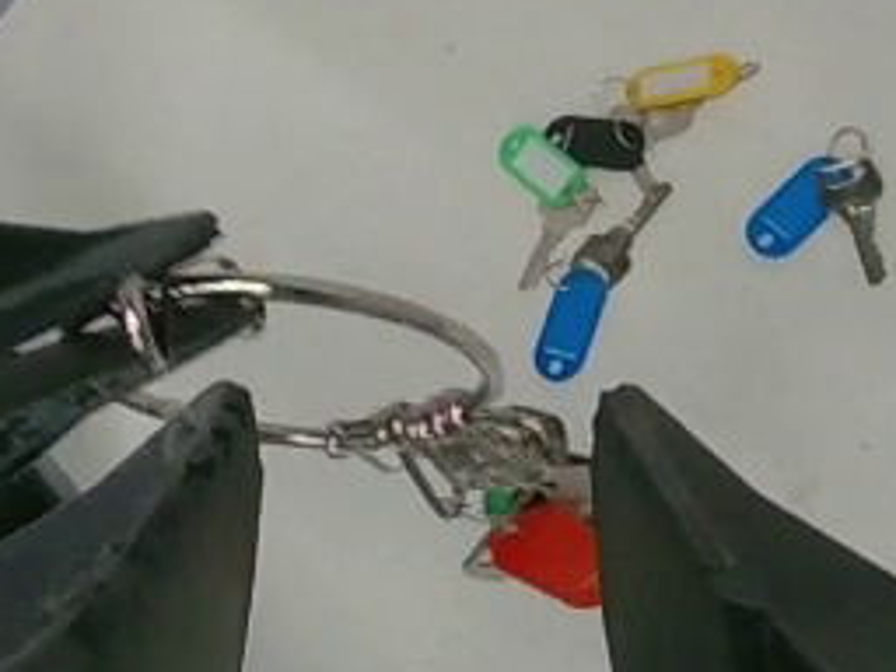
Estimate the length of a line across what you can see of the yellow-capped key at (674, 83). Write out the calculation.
Physical span ≈ 5.4 cm
Endpoints: (629, 93), (756, 68)
Apparent span = √((756 − 629)² + (93 − 68)²) = 129 px
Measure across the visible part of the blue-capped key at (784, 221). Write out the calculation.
Physical span ≈ 3.7 cm
Endpoints: (755, 251), (821, 184)
Apparent span = √((821 − 755)² + (251 − 184)²) = 94 px
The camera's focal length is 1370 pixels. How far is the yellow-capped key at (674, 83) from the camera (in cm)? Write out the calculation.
Distance = focal length × physical span / apparent span = 1370 × 5.4 / 129 = 57.3 cm
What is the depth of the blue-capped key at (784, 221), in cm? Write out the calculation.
Distance = focal length × physical span / apparent span = 1370 × 3.7 / 94 = 53.9 cm
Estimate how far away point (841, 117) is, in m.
0.54
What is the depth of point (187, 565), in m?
0.10
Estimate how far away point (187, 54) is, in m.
0.73
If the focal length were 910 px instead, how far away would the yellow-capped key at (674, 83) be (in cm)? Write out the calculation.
Distance = focal length × physical span / apparent span = 910 × 5.4 / 129 = 38.1 cm
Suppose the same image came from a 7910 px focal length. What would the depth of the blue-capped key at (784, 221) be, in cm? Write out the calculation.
Distance = focal length × physical span / apparent span = 7910 × 3.7 / 94 = 311.4 cm
